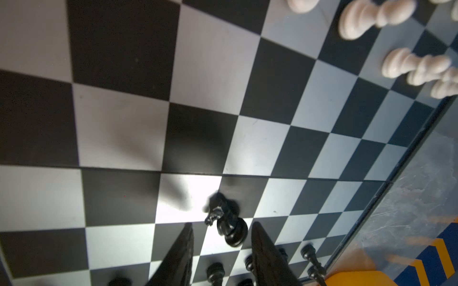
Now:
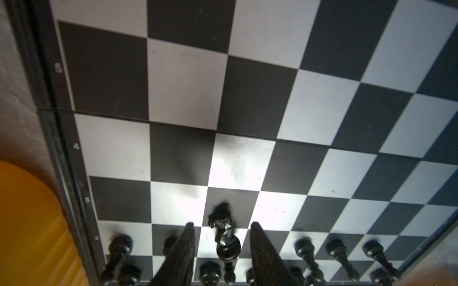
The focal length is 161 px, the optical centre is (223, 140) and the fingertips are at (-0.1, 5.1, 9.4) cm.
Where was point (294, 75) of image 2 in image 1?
[235, 120]
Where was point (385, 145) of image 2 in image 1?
[312, 172]
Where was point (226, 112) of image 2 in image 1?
[170, 154]
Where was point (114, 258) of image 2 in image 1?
out of view
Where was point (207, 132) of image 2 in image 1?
[151, 173]
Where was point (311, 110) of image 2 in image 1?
[252, 148]
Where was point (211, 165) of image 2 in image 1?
[157, 203]
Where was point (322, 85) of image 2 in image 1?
[259, 128]
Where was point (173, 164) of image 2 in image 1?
[113, 206]
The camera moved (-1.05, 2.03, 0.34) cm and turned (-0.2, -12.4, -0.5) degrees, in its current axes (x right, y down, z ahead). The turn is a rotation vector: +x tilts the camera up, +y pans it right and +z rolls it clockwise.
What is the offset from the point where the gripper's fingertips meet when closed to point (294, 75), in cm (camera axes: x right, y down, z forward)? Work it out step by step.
In image 1: (235, 120)
Lens distortion: small
Corrected for the turn = (235, 120) rotated by (0.2, 12.4, 0.5) degrees = (271, 119)
Disparity in y = 119 - 75 = 44 px
Pixels from centre = 119 - 140 = -21 px
Depth = (focal length * move down - pixels from centre * move ahead) / disparity = (161 * 2.03 - (-21) * 0.34) / 44 = (326.83 - (-7.14)) / 44 = 333.97 / 44 = 7.6 cm
Right of the camera: about 3.4 cm
Down from the camera: about -2.9 cm
Offset = (right, down, depth) - fingertips = (3.4, -2.9, 7.6) - (-0.1, 5.1, 9.4) = (3.5, -8.0, -1.8) cm
Between the fingers? no
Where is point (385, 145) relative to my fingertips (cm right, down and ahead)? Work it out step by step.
In image 1: (312, 172)
Lens distortion: small
Corrected for the turn = (312, 172) rotated by (0.2, 12.4, 0.5) degrees = (364, 178)
Disparity in y = 178 - 145 = 33 px
Pixels from centre = 178 - 140 = 38 px
Depth = (focal length * move down - pixels from centre * move ahead) / disparity = (161 * 2.03 - 38 * 0.34) / 33 = (326.83 - 12.92) / 33 = 313.91 / 33 = 9.5 cm
Right of the camera = (x - centre x) * depth / focal length = (385 - 223) * 9.5 / 161 = 9.6 cm
Down from the camera = (y - centre y) * depth / focal length = (145 - 140) * 9.5 / 161 = 0.3 cm
Offset = (right, down, depth) - fingertips = (9.6, 0.3, 9.5) - (-0.1, 5.1, 9.4) = (9.7, -4.8, 0.1) cm
Between the fingers? no
